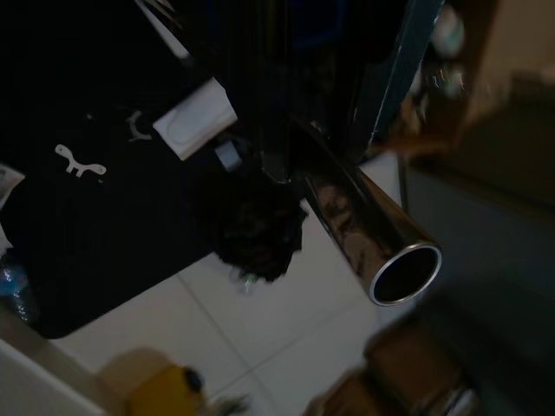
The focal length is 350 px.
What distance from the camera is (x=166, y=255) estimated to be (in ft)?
2.588

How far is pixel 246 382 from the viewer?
1.097 meters

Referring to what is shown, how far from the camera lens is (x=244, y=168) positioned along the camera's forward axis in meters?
0.772

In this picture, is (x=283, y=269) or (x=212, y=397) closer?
(x=283, y=269)

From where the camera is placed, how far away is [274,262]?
31.22 inches

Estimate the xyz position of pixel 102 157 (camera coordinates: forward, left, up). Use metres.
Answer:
(0.636, 0.321, 0.107)

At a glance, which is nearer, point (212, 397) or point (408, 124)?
point (408, 124)

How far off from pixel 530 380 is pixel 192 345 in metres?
0.918

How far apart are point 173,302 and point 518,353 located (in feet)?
2.991

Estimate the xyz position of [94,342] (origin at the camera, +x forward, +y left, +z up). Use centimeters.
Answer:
(81.8, 43.4, -30.4)

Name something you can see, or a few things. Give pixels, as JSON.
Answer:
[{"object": "pole", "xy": [364, 234]}]

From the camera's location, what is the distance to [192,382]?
0.959 meters

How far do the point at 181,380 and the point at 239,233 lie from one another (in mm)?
453

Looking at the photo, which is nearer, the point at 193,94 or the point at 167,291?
the point at 193,94

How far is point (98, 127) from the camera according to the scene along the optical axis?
61.3cm

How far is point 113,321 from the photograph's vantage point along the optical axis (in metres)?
0.816

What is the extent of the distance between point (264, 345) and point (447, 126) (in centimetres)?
79.1

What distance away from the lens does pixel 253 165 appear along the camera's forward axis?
2.551 ft
